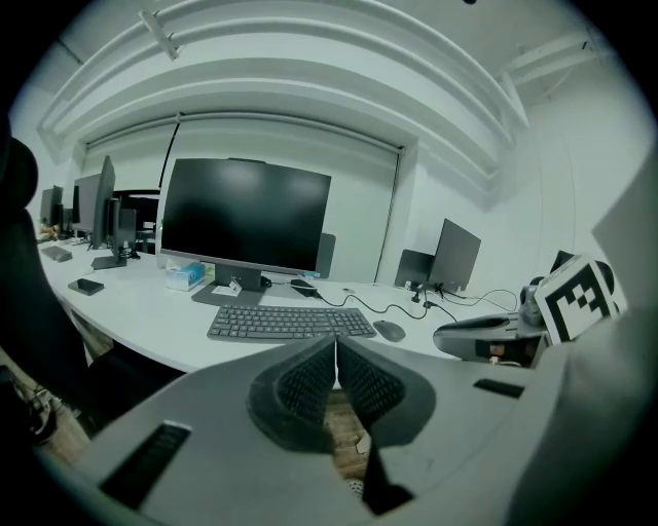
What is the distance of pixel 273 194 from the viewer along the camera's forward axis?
42.1cm

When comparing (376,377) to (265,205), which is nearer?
(376,377)

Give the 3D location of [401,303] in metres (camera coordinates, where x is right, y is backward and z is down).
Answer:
(0.331, -0.684, 0.199)

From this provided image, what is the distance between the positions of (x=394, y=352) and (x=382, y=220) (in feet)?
3.691

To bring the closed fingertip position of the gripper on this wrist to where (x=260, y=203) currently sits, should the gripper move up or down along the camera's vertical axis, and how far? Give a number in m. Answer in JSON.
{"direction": "up", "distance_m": 0.223}

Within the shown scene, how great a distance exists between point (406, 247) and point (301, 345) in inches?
38.84

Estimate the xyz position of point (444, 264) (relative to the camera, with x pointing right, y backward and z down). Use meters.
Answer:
(0.663, -0.793, 0.017)

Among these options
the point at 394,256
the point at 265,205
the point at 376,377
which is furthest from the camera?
the point at 394,256

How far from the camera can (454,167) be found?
912 millimetres

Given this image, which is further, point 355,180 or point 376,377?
point 355,180

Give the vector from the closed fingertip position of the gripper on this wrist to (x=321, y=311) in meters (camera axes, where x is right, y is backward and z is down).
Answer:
(-0.038, -0.340, 0.097)

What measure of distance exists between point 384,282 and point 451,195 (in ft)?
2.776

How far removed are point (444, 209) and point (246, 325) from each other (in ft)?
4.305

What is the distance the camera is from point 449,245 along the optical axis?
761 mm

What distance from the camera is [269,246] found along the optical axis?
1.451 ft

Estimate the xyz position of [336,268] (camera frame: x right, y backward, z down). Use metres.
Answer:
(0.038, -1.095, 0.050)

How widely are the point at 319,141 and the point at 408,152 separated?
25.03 inches

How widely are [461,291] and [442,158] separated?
3.537ft

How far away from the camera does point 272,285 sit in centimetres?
63.6

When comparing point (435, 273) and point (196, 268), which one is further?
point (435, 273)

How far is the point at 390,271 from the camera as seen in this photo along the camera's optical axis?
40.39 inches

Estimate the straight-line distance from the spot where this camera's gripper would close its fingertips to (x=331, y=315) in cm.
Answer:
34.6

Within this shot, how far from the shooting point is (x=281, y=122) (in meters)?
0.813

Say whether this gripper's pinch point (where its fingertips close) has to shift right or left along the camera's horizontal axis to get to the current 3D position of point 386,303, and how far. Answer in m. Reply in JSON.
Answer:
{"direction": "right", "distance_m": 0.235}

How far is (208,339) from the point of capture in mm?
259

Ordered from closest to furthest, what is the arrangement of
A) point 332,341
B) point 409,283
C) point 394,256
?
1. point 332,341
2. point 409,283
3. point 394,256

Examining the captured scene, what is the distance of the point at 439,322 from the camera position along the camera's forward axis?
53.7cm
